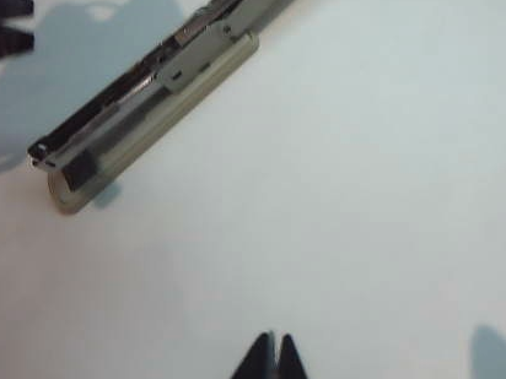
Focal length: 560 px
Follow the gripper's pointing line: does it get within 0.03 m of the whole stapler seen at [203, 37]?
=> No.
Robot self-check: advance 0.1 m in gripper direction; still short of the whole stapler seen at [203, 37]?
=> Yes.
